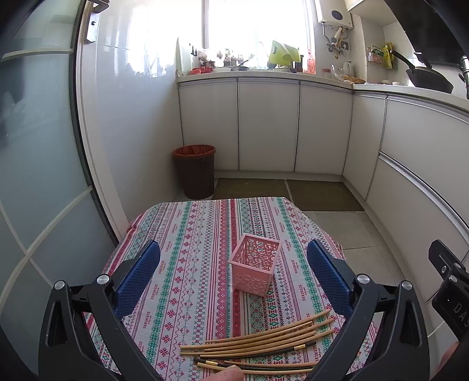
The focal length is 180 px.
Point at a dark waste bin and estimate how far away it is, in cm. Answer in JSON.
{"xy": [194, 160], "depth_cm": 97.5}
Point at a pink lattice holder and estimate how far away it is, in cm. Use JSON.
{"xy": [253, 259], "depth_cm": 35.0}
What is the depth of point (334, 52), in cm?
112.2
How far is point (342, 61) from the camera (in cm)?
114.3
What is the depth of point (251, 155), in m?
1.225
